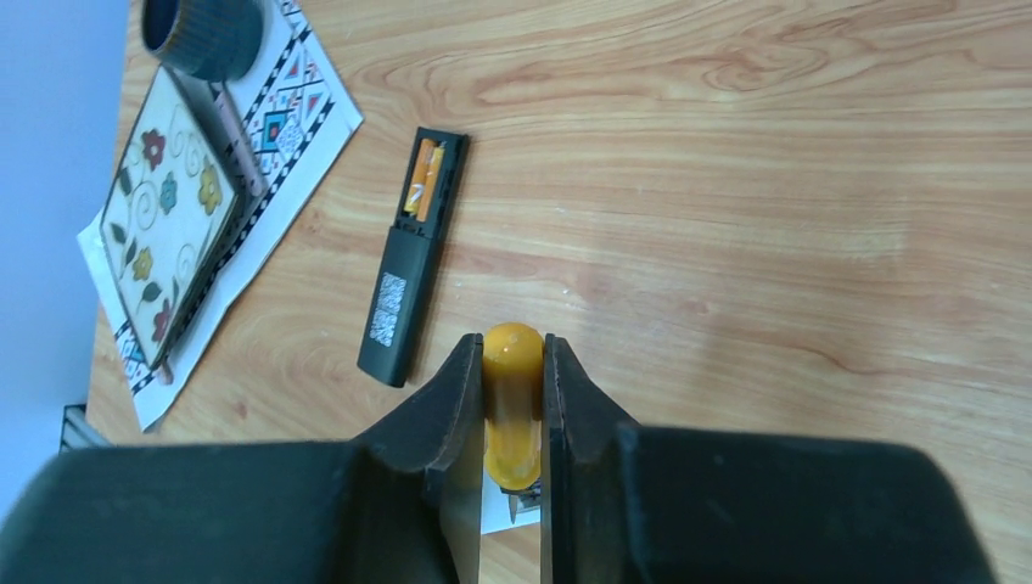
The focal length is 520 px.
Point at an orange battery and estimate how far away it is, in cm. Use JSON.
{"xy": [427, 145], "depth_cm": 29.9}
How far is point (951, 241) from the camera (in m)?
0.17
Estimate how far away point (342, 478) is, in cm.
3.7
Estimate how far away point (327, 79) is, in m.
0.37
